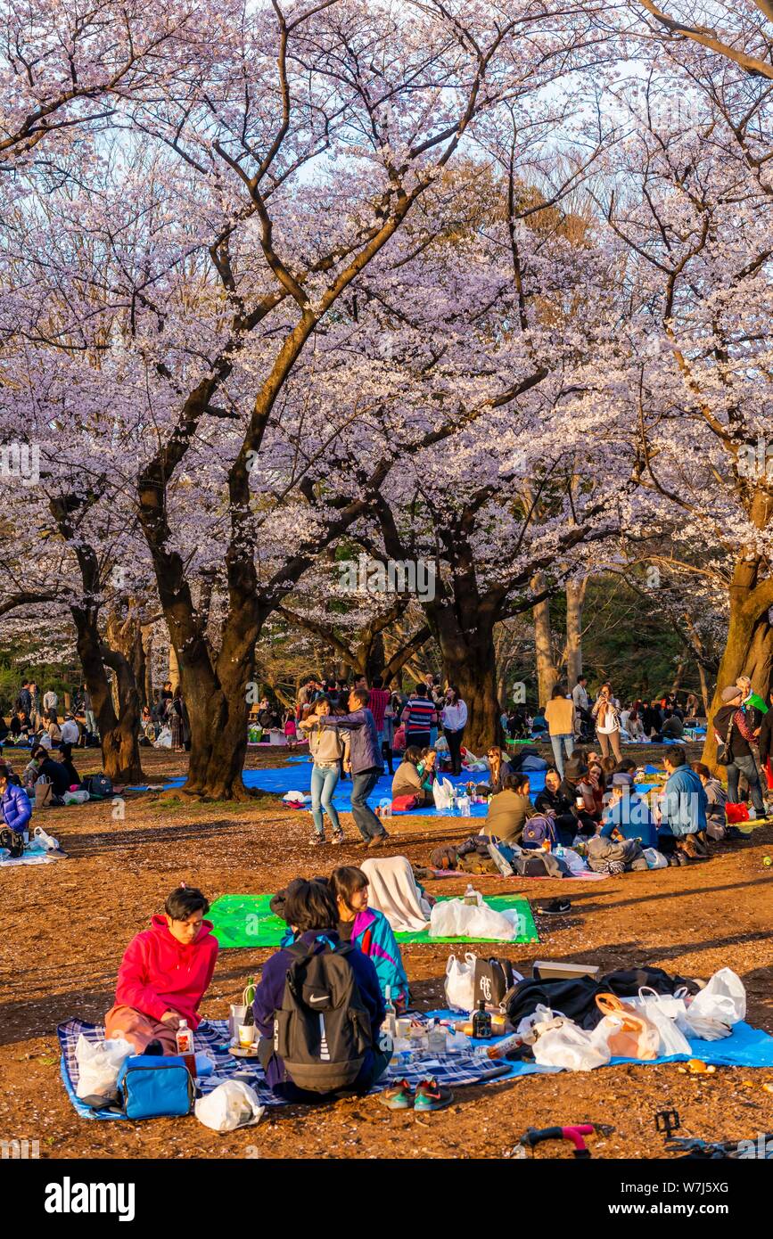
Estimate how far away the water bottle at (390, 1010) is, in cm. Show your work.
Opposite edges: (388, 984), (388, 1043)
True size ~ 31.2 cm
Size in pixels = 1043 - 984 = 59 px
Focal length ~ 1230 px
Distance = focal length * true size / size in pixels = 1230 * 31.2 / 59 = 650.4 cm
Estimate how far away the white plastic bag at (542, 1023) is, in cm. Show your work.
Opposite edges: (524, 1043), (560, 1013)
True size ~ 25.0 cm
Size in pixels = sqrt((560 - 524)**2 + (1043 - 1013)**2) = 47 px
Distance = focal length * true size / size in pixels = 1230 * 25.0 / 47 = 654.3 cm
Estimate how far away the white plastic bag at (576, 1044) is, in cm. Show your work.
Opposite edges: (534, 1042), (611, 1057)
True size ~ 39.3 cm
Size in pixels = sqrt((611 - 534)**2 + (1057 - 1042)**2) = 78 px
Distance = focal length * true size / size in pixels = 1230 * 39.3 / 78 = 619.7 cm
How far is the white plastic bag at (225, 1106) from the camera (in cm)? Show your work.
Opposite edges: (204, 1126), (256, 1092)
True size ~ 27.4 cm
Size in pixels = sqrt((256 - 204)**2 + (1126 - 1092)**2) = 62 px
Distance = focal length * true size / size in pixels = 1230 * 27.4 / 62 = 543.6 cm
